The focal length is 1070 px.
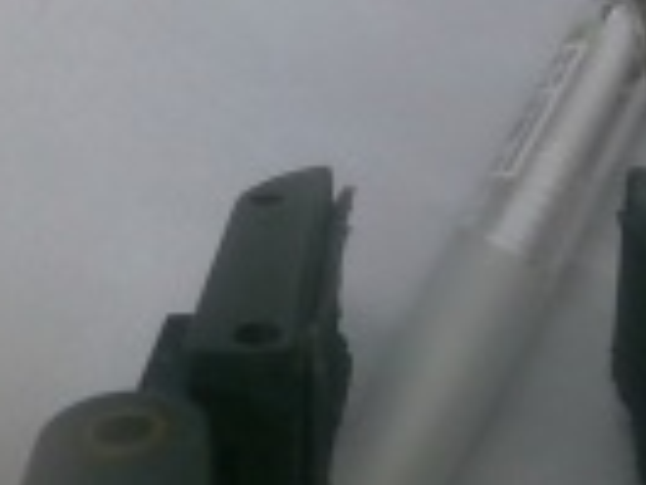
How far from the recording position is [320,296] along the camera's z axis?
0.256 ft

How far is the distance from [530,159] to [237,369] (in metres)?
0.05

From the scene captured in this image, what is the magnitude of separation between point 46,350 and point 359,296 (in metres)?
0.03

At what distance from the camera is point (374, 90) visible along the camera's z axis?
0.420ft

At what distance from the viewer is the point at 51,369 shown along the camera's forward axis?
0.11 m

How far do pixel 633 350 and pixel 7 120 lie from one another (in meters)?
0.08

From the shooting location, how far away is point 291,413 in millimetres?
71

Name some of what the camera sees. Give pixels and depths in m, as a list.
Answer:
- pen (575, 120): 0.113 m

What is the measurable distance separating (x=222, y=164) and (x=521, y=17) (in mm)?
42

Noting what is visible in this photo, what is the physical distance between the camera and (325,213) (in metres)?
0.09

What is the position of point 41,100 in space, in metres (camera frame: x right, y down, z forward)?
(-0.034, -0.017, 0.131)

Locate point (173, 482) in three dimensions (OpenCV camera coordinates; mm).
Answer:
(-9, 14, 63)

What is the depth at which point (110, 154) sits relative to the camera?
126mm

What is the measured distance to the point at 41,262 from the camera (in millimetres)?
120

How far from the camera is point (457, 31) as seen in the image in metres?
0.13
